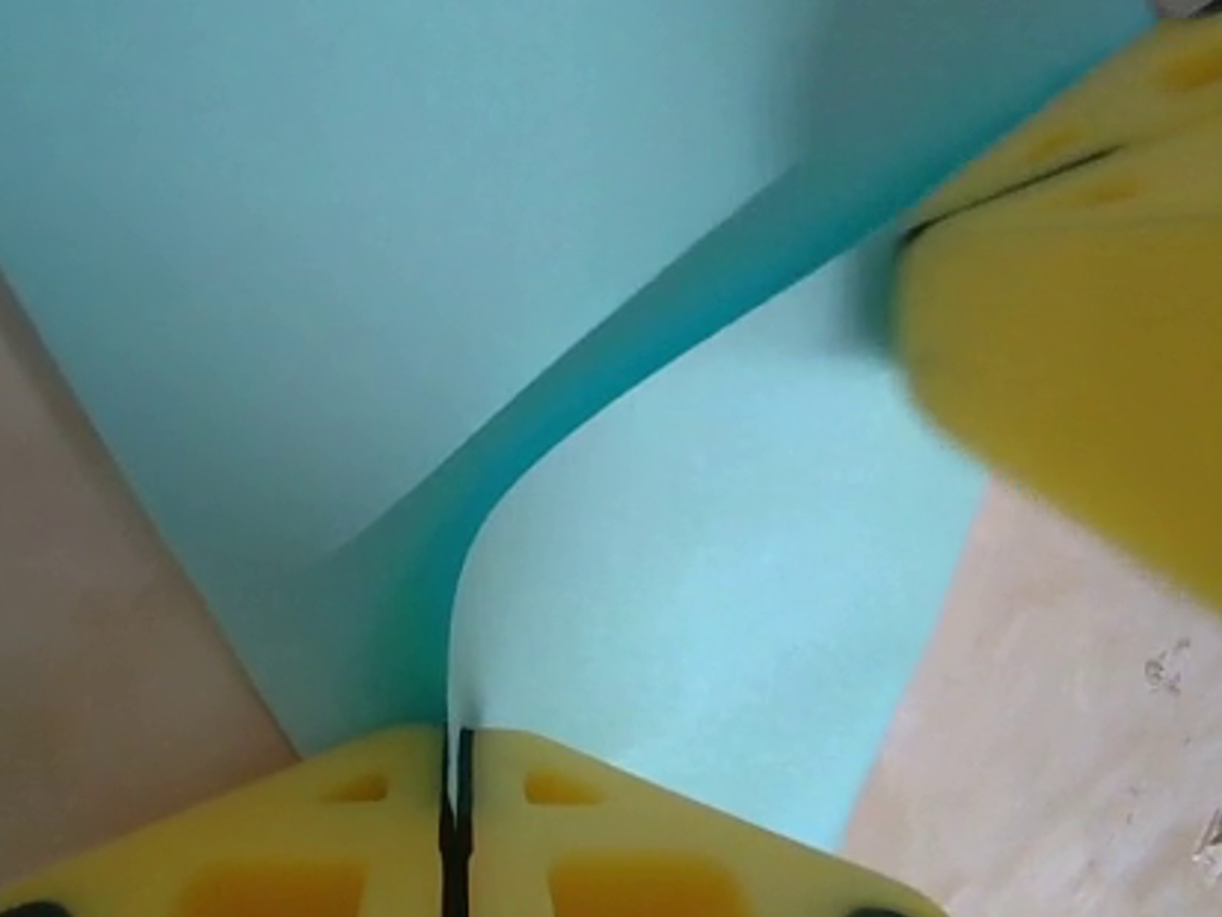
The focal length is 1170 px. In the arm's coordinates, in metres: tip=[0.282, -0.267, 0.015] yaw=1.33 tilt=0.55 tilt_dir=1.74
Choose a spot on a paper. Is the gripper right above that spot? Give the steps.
Paper: pixel (339, 1)
Going straight down, the gripper lands at: (448, 774)
Offset right in the image ≈ -0.008 m
Offset up in the image ≈ 0.060 m
Image right, in the arm's axes = (cos(yaw), sin(yaw)) = (cos(1.33), sin(1.33)) = (0.238, 0.971)
Image up, in the arm's axes = (-sin(yaw), cos(yaw)) = (-0.971, 0.238)
Move = offset right × image right + offset up × image up = -0.008 × (0.238, 0.971) + 0.060 × (-0.971, 0.238) = (-0.060, 0.007) m
Goal = tip + move = (0.282, -0.267) + (-0.060, 0.007) = (0.222, -0.260) m
Distance to move = √((-0.060)² + 0.007²) = 0.060 m
Lined up (within 0.02 m)? 0.060 ≥ 0.02, so no
